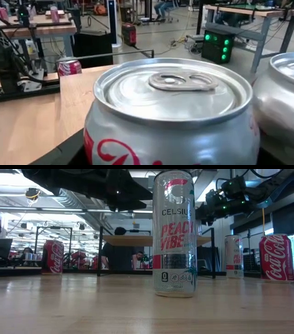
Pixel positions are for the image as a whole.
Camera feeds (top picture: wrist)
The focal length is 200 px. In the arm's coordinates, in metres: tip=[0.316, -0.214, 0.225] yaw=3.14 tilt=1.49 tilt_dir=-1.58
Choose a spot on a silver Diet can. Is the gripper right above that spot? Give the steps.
Silver Diet can: at (170, 143)
Where the gripper would land: (160, 132)
Error right in the image: about -0.003 m
Error up in the image: about -0.046 m
Image right, in the arm's axes = (cos(yaw), sin(yaw)) = (cos(3.14), sin(3.14)) = (-1.000, 0.002)
Image up, in the arm's axes = (-sin(yaw), cos(yaw)) = (-0.002, -1.000)
Move = error right * image right + error up * image up = -0.003 * (-1.000, 0.002) + (-0.046) * (-0.002, -1.000) = (0.003, 0.046) m
New position = tip + move = (0.316, -0.214) + (0.003, 0.046) = (0.319, -0.168) m
Distance to move = sqrt(0.003^2 + 0.046^2) = 0.046 m
Lined up (within 0.02 m)? 0.046 >= 0.02, so no
